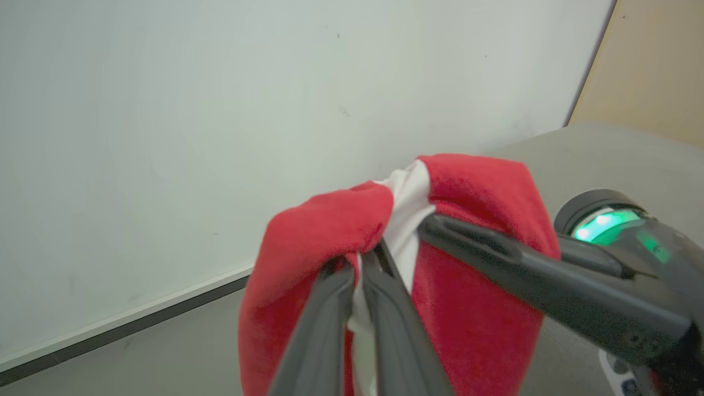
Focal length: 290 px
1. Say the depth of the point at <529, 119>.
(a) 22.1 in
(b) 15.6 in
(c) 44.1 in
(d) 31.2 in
c
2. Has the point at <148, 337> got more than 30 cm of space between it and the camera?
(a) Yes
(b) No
a
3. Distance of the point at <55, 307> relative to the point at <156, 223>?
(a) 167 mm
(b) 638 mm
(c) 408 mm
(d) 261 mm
d
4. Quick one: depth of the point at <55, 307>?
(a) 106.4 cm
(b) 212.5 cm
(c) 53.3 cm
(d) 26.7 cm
c
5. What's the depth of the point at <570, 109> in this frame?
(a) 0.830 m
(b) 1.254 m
b
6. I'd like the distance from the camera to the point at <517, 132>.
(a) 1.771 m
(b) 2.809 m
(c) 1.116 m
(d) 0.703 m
c
